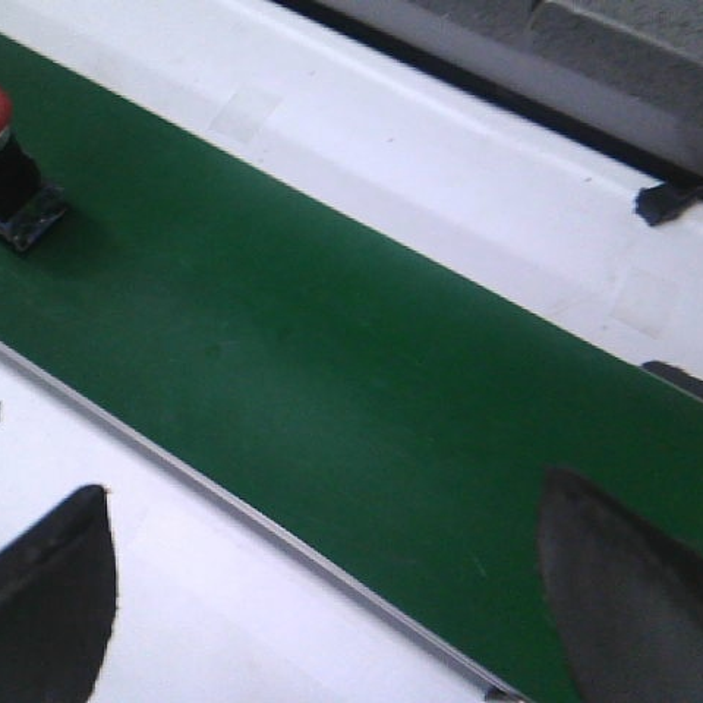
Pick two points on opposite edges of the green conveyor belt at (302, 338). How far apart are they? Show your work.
True size ≈ 14.3 cm
Endpoints: (225, 484), (362, 225)
Apparent size = √((362 − 225)² + (484 − 225)²) = 293 px
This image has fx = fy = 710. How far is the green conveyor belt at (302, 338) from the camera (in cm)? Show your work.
Depth = focal length × true size / apparent size = 710 × 14.3 / 293 = 34.7 cm
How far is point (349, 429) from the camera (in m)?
0.31
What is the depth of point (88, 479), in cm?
37.6
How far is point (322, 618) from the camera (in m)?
0.35
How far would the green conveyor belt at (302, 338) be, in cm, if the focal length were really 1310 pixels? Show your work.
Depth = focal length × true size / apparent size = 1310 × 14.3 / 293 = 63.9 cm
